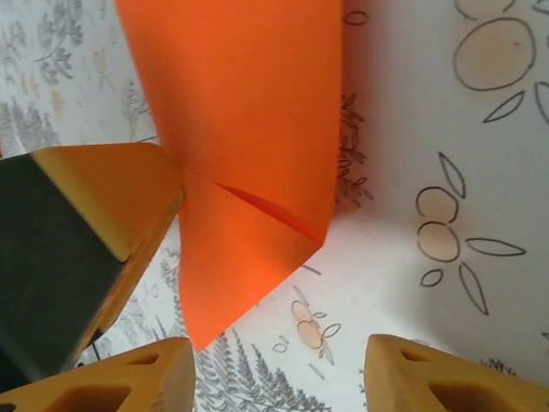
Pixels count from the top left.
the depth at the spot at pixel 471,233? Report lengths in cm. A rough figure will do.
8

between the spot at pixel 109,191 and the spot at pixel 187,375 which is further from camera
spot at pixel 109,191

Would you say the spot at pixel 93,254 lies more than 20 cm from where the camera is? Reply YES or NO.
NO

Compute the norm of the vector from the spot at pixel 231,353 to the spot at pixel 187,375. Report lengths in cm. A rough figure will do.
10

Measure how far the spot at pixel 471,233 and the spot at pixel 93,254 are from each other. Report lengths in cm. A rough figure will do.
9

